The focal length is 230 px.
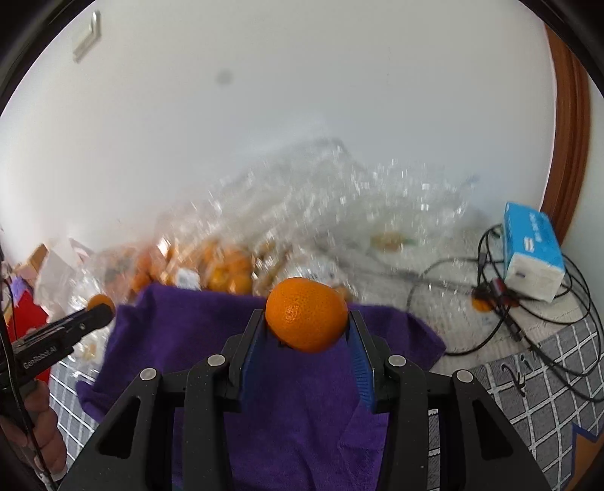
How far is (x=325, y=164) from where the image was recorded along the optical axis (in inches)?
10.73

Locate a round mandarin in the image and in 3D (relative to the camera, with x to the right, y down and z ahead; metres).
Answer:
[307,312], at (0.000, 0.024, 0.100)

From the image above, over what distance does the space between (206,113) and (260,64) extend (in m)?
0.100

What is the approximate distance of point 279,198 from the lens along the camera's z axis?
0.942 ft

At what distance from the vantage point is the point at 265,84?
0.228m

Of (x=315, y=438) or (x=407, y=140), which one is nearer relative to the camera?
(x=315, y=438)

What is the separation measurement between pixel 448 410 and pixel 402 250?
0.760ft

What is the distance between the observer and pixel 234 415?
0.173m

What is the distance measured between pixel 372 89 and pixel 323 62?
0.069 m

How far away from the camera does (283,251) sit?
10.67 inches

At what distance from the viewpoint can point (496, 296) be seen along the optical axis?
0.648 ft

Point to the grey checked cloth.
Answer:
[547, 397]

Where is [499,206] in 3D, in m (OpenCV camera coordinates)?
(0.329, -0.087, 0.288)

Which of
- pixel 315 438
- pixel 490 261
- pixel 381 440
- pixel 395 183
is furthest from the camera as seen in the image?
pixel 490 261

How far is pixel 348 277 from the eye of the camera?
0.790ft

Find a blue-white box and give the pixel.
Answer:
(532, 257)

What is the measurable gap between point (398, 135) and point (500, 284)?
0.226 metres

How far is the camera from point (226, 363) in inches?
2.85

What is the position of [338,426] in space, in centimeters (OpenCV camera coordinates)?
(2.6, 14.1, 15.4)

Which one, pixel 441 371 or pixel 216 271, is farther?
pixel 216 271
